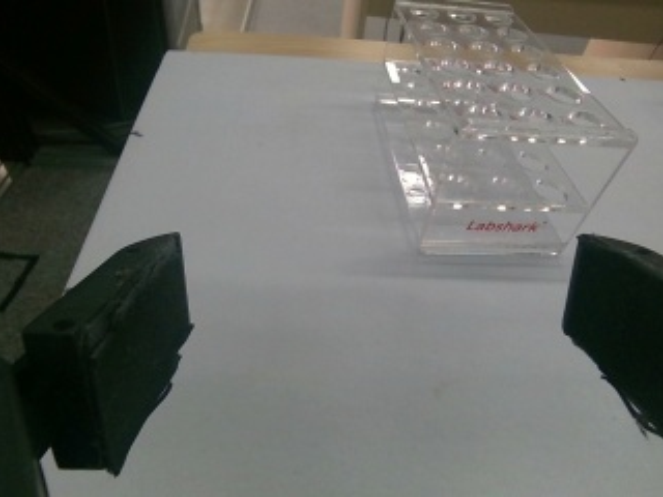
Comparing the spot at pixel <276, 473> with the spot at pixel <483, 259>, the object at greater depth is the spot at pixel <483, 259>.
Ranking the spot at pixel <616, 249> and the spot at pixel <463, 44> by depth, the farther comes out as the spot at pixel <463, 44>.
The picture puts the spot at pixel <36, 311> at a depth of 36.9 in.
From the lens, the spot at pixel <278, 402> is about 6.6 in away.
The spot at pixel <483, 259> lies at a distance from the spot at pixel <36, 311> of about 39.4 in.
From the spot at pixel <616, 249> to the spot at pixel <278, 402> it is 4.8 in.
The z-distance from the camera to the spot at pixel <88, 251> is 8.2 in.
